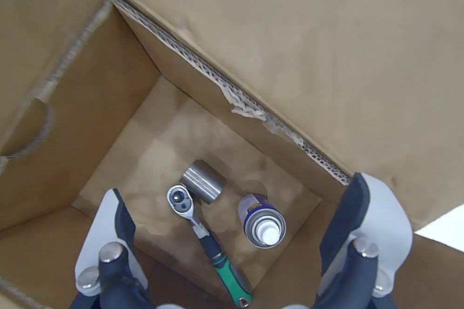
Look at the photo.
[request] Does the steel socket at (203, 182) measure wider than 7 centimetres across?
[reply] No.
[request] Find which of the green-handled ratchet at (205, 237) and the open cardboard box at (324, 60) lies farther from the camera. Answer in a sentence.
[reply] Depth comparison of the green-handled ratchet at (205, 237) and the open cardboard box at (324, 60): the farther is the green-handled ratchet.
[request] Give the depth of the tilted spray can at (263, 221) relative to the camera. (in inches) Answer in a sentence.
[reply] Seen from the camera, the tilted spray can at (263, 221) lies at a depth of 8.7 inches.
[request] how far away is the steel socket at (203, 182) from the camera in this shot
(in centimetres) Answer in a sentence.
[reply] The distance from the camera to the steel socket at (203, 182) is 28.2 centimetres.
